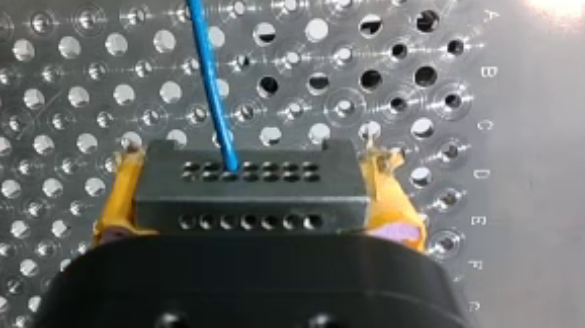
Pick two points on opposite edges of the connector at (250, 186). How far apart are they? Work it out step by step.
True span ~ 4.3 cm
Endpoints: (138, 186), (365, 186)
Span in the image = 365 - 138 = 227 px
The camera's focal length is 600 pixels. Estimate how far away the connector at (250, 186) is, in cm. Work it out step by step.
Depth = focal length * true span / span in the image = 600 * 4.3 / 227 = 11.4 cm
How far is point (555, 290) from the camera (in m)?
0.256
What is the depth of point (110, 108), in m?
0.256
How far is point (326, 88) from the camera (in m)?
0.240
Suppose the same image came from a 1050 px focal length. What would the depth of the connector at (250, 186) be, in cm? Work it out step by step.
Depth = focal length * true span / span in the image = 1050 * 4.3 / 227 = 19.9 cm
